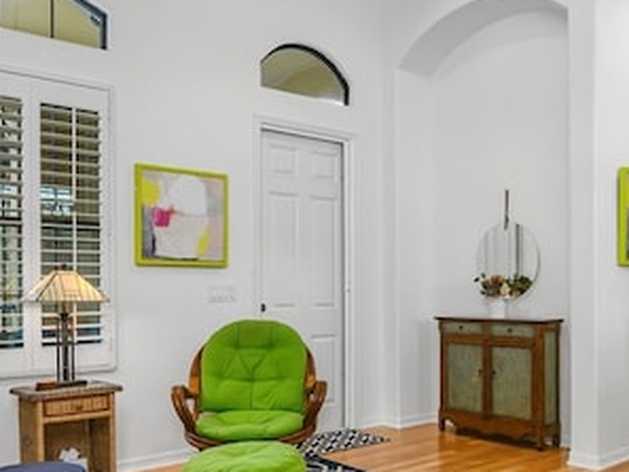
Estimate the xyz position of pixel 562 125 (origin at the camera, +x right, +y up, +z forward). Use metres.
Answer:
(1.82, 0.81, 5.21)

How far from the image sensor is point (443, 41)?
5833mm

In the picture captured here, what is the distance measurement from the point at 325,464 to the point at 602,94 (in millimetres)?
2927

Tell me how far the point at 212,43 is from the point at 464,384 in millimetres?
3019

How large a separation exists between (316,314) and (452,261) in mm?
1245

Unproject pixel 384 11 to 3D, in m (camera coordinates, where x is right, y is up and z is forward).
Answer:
(0.60, 1.84, 6.08)

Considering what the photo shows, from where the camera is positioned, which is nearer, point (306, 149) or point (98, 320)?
point (98, 320)

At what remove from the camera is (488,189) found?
569 centimetres

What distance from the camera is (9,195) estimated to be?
4.25 m

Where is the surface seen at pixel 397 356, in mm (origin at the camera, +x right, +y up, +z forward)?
(676, -979, 5769)

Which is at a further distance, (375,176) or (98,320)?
(375,176)

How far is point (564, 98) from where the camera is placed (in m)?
5.21

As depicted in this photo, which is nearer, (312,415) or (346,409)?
(312,415)

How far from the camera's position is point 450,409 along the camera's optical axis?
5429 millimetres

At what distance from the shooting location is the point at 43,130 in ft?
14.5

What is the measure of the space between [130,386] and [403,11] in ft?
11.6

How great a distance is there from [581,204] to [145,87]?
2856 mm

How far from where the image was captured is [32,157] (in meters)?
4.35

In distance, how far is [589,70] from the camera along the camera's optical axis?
14.7ft

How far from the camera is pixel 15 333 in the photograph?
13.9 ft

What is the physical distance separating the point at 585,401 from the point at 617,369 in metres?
0.32
